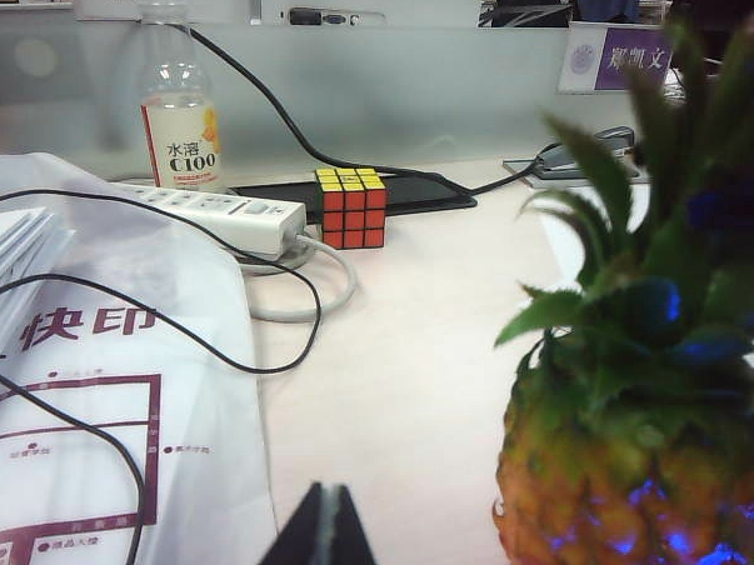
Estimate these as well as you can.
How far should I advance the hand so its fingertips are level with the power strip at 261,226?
Around 34.7cm to go.
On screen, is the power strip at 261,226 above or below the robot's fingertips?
The power strip at 261,226 appears above the robot's fingertips in the picture.
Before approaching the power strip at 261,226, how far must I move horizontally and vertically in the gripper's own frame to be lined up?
It's 9.2cm left and 11.3cm down.
